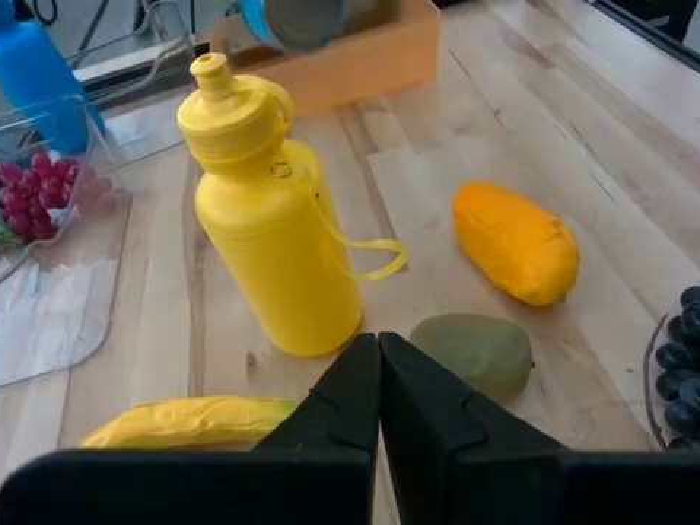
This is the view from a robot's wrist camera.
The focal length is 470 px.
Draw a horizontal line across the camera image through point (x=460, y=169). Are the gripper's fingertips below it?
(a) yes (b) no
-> (a)
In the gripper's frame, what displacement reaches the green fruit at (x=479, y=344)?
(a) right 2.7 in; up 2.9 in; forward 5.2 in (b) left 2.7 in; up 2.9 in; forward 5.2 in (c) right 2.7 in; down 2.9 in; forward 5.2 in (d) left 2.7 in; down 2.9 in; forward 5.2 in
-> (c)
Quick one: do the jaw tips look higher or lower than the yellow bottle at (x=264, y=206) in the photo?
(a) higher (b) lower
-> (b)
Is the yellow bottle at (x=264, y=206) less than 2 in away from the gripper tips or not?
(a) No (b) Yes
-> (a)
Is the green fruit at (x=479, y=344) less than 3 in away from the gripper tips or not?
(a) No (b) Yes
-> (a)
